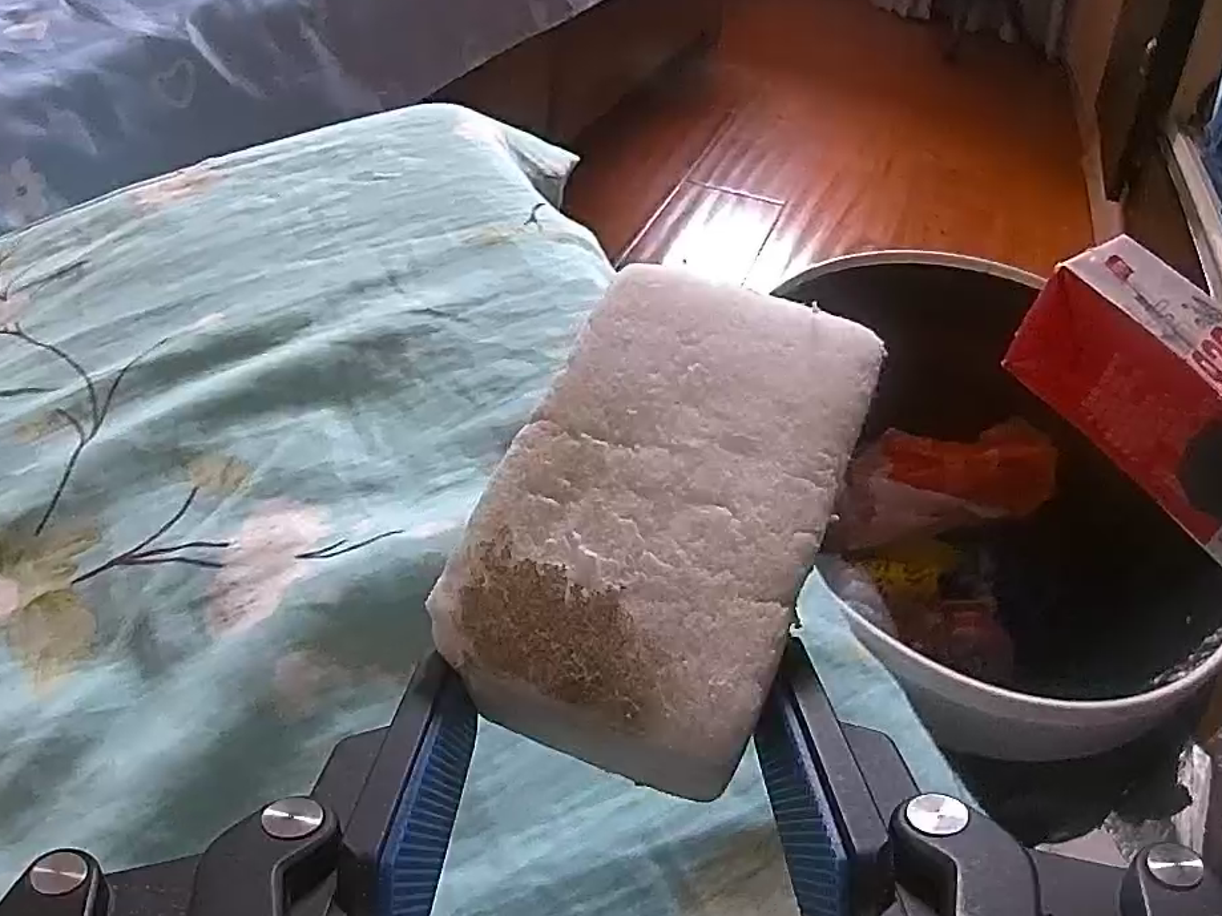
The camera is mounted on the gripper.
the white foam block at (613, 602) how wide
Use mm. ~45 mm.
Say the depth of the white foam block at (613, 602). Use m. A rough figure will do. ~0.10 m.
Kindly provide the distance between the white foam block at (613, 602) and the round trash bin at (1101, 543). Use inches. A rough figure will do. ~12 in.
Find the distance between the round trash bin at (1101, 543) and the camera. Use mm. ~307 mm.
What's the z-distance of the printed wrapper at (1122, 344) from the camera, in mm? ~149 mm.
